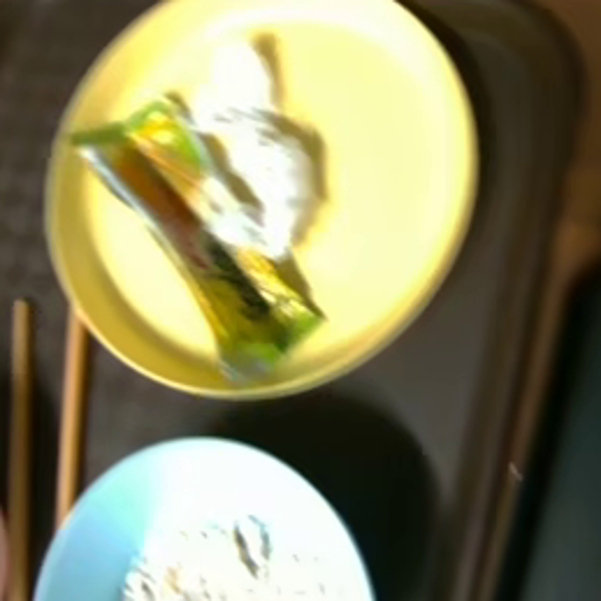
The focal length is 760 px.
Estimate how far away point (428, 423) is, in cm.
28.6
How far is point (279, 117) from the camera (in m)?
0.332
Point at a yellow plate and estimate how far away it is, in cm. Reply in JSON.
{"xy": [372, 87], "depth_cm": 32.2}
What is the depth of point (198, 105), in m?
0.340
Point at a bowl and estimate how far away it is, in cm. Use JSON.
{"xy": [186, 483], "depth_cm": 28.3}
